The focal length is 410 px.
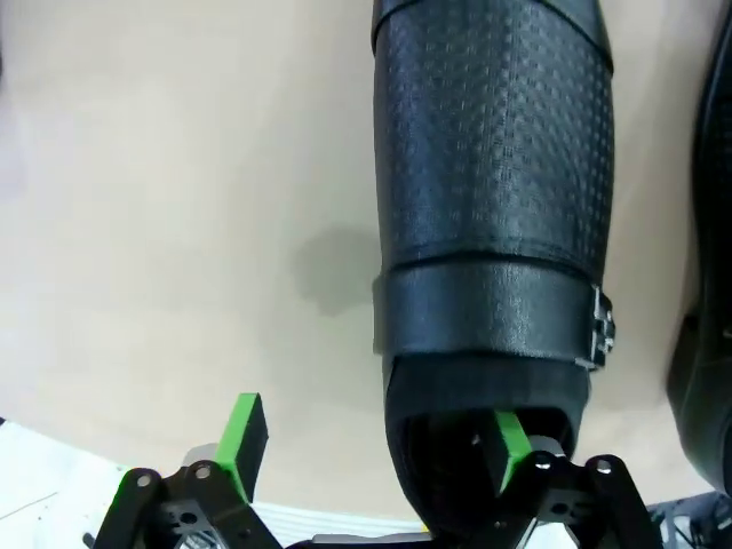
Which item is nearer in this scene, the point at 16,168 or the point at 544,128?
the point at 544,128

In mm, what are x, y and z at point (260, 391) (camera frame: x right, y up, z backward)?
(-68, -70, -254)

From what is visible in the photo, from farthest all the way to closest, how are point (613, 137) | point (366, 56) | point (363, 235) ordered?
point (363, 235)
point (366, 56)
point (613, 137)

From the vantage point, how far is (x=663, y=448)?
0.236 meters

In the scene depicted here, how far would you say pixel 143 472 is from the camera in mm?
89

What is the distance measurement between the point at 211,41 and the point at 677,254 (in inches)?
9.42

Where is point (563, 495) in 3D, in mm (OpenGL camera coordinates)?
(47, -51, -82)

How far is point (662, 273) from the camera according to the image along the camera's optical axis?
0.565 feet

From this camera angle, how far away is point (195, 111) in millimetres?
168

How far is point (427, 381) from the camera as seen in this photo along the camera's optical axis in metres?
0.102

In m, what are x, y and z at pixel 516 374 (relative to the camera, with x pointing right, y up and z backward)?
(0.037, -0.023, -0.096)

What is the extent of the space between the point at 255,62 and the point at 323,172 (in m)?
0.057

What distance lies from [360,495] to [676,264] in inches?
10.87

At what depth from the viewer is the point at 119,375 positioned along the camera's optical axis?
27.7cm

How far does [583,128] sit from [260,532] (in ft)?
0.448

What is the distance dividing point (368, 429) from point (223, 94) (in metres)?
0.211

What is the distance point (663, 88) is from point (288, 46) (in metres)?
0.159

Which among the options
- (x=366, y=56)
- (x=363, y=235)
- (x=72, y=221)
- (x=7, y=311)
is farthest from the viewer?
(x=7, y=311)

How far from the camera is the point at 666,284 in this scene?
0.174 meters

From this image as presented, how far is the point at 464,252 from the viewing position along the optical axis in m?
0.102

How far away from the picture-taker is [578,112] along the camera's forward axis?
0.105 meters

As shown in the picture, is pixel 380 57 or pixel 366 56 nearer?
pixel 380 57
